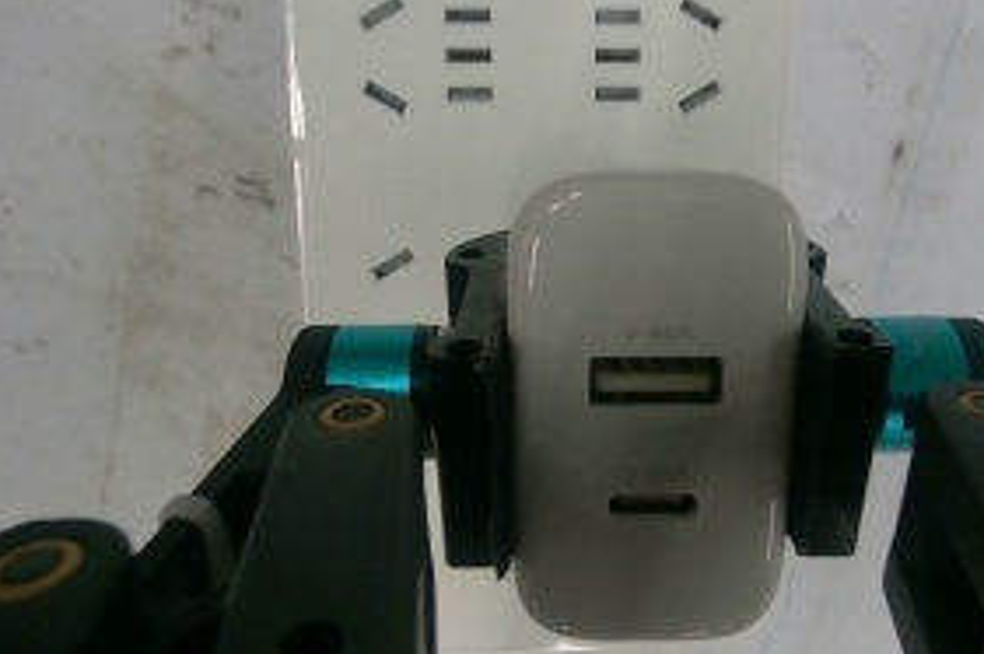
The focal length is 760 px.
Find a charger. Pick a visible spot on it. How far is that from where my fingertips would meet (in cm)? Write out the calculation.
Where the fingertips would meet: pixel (626, 379), depth ≈ 11.2 cm
Charger: pixel (656, 274), depth ≈ 7.8 cm
Forward = object depth - fingertip depth = 7.8 - 11.2 = -3.4 cm
Right of the fingertips ≈ 0.0 cm
Down from the fingertips ≈ -1.3 cm
Total distance = sqrt(forward^2 + right^2 + down^2) = sqrt((-3.4)^2 + 0.0^2 + (-1.3)^2) = 3.6 cm
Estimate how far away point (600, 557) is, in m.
0.085
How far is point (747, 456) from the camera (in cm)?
8.2
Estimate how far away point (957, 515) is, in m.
0.064
